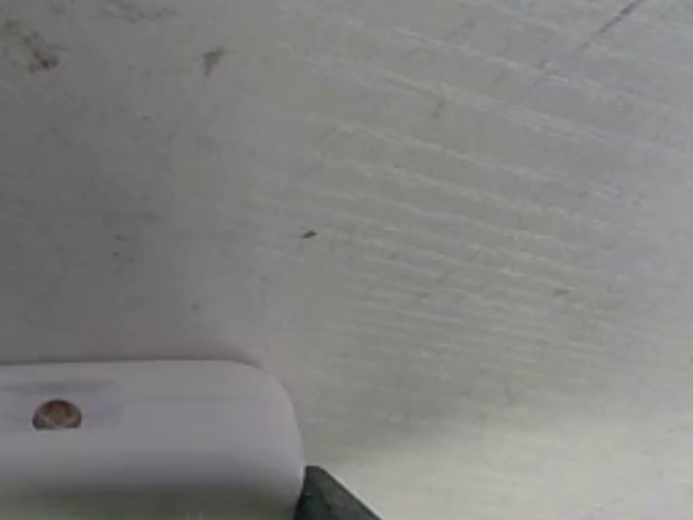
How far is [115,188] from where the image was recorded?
110mm

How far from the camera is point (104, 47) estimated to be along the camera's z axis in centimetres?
9.7

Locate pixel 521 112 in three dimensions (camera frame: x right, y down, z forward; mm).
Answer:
(15, -13, 113)

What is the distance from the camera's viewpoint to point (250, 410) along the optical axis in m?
0.13

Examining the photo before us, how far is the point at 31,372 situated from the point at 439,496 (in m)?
0.06

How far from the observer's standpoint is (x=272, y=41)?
0.331 feet

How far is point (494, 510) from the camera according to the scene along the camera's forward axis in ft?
0.56

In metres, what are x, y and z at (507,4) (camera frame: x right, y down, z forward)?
(0.012, -0.021, 0.103)

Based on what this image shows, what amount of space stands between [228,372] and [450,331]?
0.03m

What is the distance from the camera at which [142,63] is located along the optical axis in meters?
0.10

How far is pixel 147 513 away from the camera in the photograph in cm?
12.6

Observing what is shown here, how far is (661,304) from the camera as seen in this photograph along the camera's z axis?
0.14m

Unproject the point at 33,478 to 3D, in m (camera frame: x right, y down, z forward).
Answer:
(-0.033, 0.023, 0.119)

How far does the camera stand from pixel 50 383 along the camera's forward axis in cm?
12.4

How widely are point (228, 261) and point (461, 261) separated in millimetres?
24

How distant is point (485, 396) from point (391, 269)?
0.096 feet

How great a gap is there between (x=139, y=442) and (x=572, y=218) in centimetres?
4.9
